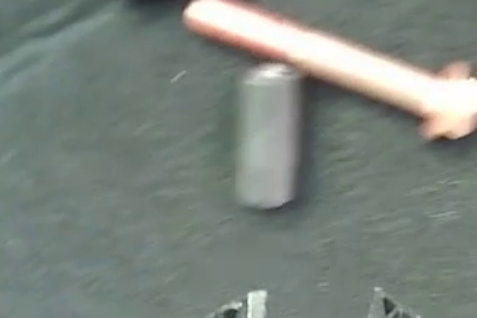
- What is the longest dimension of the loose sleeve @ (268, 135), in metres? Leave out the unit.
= 0.04
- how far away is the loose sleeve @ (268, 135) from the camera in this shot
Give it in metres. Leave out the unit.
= 0.17
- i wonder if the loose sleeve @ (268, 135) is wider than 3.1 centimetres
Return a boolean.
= false
